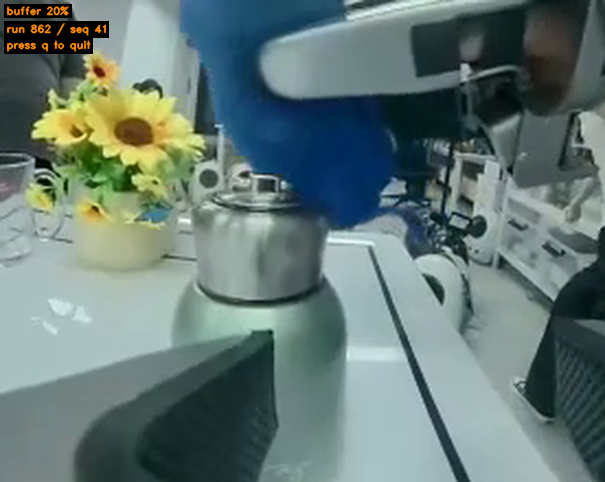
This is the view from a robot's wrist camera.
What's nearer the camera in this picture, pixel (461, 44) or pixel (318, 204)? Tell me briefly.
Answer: Pixel (461, 44).
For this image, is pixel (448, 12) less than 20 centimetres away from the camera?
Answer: yes
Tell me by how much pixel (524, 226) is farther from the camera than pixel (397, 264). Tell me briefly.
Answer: 134.6 centimetres more distance.
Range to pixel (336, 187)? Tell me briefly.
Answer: That's 15.6 centimetres.
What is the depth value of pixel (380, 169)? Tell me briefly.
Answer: Somewhere near 15.1 centimetres.
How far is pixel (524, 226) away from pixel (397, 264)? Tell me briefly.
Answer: About 183.8 centimetres apart.
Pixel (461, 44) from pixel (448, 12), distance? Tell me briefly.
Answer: My estimate is 1.6 centimetres.
